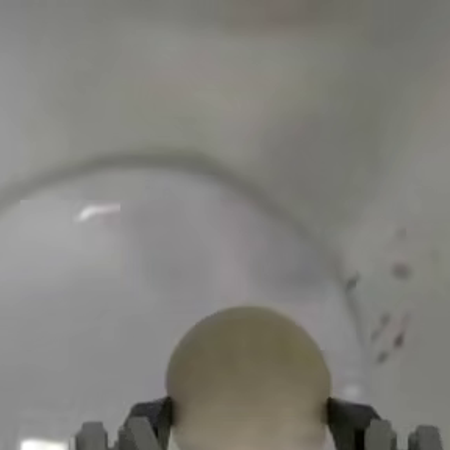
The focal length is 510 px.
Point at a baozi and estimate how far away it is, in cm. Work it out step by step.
Position in the image: (247, 380)
Edges: (166, 382), (330, 382)
Apparent size = 330 - 166 = 164 px
Real size ~ 7.5 cm
Depth = focal length * real size / apparent size = 510 * 7.5 / 164 = 23.3 cm
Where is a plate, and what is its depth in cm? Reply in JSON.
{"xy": [19, 360], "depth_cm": 35.3}
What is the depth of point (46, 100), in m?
0.371
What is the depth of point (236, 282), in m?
0.378
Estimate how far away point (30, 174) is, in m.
0.366
